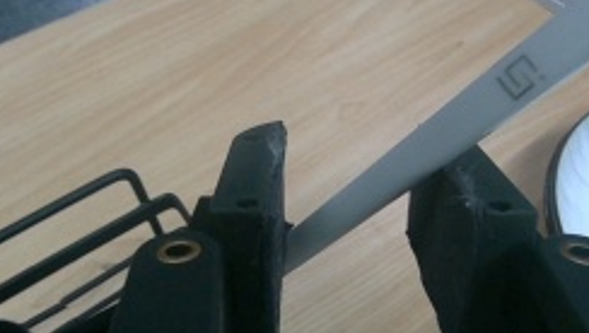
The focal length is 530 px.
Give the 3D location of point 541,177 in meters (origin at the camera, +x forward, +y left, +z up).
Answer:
(0.300, -0.143, -0.006)

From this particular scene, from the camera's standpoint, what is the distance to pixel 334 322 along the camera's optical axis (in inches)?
10.12

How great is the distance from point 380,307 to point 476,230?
196 millimetres

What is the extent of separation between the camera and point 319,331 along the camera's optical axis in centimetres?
25.4

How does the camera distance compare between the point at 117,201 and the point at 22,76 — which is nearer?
the point at 117,201

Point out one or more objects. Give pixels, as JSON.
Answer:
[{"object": "white utensil", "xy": [563, 44]}]

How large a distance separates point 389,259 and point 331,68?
0.139 m

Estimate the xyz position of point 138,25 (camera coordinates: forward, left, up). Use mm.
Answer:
(378, 112, 102)

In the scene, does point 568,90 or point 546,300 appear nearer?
point 546,300

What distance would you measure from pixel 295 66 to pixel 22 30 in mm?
1217

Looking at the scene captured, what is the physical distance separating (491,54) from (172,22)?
0.743 ft

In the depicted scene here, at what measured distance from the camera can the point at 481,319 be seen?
8.0cm

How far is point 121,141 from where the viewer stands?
0.320m

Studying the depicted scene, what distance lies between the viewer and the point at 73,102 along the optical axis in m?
0.338

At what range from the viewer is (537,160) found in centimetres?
30.7

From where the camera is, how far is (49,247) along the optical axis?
0.282 metres

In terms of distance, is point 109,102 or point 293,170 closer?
point 293,170

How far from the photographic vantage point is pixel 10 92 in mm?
345
